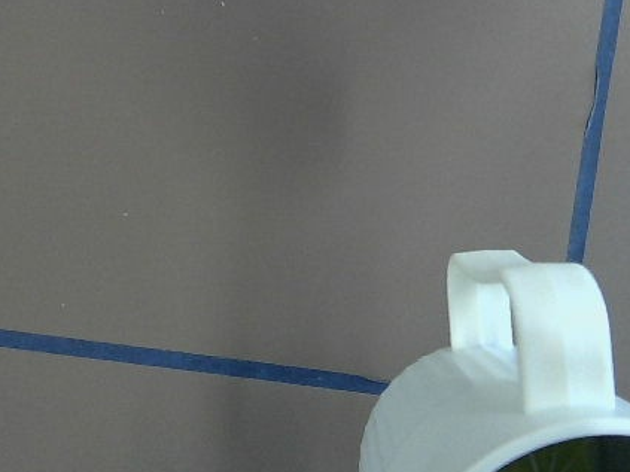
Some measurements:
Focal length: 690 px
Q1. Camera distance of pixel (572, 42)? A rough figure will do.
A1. 38 cm

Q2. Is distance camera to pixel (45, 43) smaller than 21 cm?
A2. no

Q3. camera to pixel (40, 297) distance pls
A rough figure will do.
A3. 39 cm

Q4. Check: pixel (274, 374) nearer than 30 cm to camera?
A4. no

